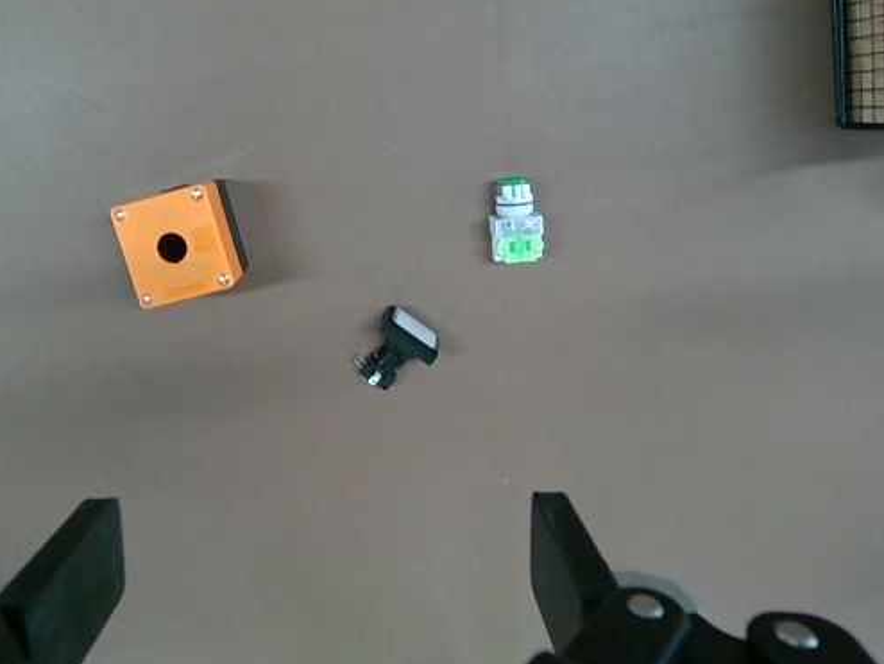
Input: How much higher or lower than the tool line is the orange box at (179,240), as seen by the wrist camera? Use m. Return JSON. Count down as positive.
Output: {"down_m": -0.038}
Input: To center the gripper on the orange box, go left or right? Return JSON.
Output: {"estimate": "left"}
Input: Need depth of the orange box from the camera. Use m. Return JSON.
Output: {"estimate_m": 0.507}
